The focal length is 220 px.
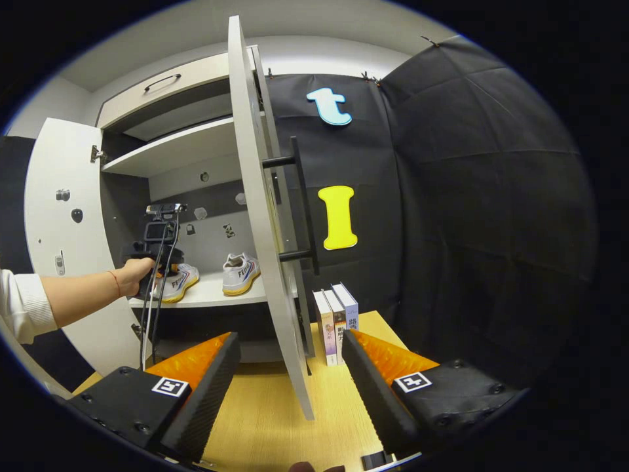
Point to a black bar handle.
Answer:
[305,203]

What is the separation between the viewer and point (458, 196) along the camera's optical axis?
0.67 meters

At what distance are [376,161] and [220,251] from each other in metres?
0.87

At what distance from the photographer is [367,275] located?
3.433 feet

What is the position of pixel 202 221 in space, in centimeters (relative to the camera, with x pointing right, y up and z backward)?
(-38.9, 5.9, -66.1)

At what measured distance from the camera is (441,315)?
2.585 ft

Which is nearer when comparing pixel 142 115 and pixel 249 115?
pixel 249 115

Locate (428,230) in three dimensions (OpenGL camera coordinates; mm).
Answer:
(532, 32, -878)

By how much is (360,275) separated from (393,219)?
0.37m

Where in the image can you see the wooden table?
(266,419)

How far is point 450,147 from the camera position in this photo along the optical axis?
63.5 centimetres

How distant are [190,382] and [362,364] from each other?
3.51 inches

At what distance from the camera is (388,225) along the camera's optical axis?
40.77 inches

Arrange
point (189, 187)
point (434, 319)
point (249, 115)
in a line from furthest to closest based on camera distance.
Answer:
1. point (434, 319)
2. point (189, 187)
3. point (249, 115)

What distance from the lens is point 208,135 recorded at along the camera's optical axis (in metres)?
0.42

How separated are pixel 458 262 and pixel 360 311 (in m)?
0.60

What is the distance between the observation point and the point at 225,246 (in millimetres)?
684

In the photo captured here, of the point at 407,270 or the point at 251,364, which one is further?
the point at 407,270

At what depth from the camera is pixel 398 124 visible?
2.966 feet
